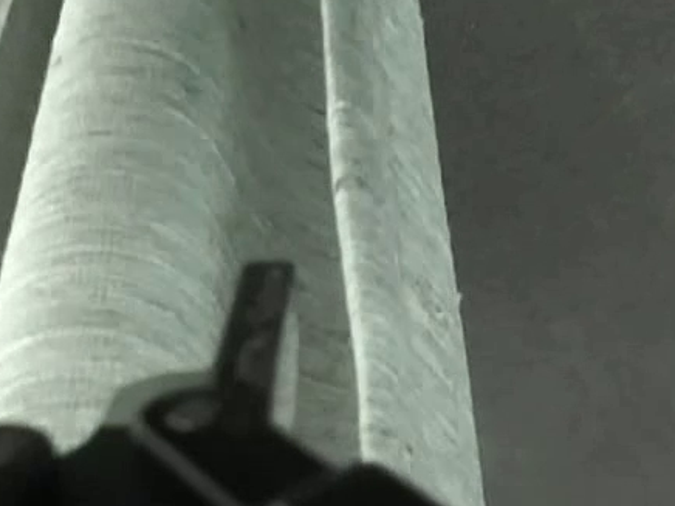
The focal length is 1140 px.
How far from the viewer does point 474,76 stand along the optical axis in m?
1.717

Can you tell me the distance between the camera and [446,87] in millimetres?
1730

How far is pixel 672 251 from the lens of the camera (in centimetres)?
203.9

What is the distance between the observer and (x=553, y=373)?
7.505 ft

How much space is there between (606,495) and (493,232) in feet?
3.081

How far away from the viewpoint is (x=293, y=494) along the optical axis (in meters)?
0.100

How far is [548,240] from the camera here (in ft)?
6.564

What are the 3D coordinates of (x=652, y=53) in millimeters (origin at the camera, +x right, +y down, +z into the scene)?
(480, -305, 1697)

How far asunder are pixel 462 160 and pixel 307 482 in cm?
176.4

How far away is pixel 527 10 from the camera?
5.334 feet

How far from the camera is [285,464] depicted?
0.357 ft

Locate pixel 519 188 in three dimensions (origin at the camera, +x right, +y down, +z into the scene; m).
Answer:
(0.307, -0.111, 1.899)

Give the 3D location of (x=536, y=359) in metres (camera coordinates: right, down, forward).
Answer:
(0.393, 0.208, 2.252)

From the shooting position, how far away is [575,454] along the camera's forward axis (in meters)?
2.503
